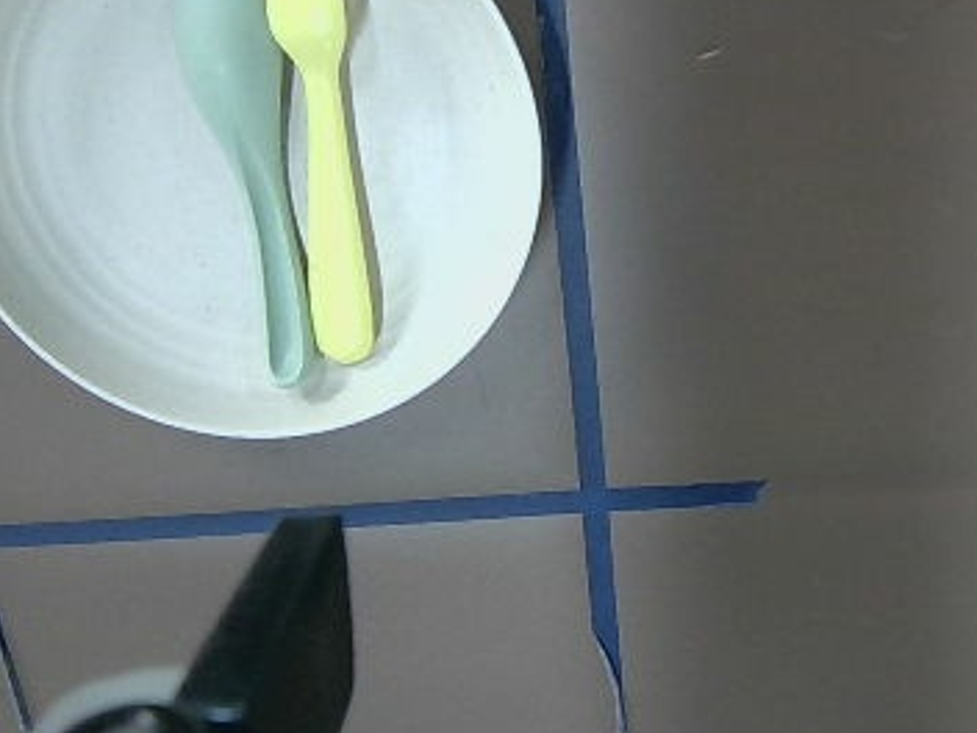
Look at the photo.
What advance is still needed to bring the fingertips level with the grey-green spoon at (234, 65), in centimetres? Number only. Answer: 26.5
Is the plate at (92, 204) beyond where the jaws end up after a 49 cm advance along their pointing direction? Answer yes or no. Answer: No.
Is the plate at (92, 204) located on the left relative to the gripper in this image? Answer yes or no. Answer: Yes.
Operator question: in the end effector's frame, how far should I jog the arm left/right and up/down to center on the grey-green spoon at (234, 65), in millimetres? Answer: 147 to the left / 36 up
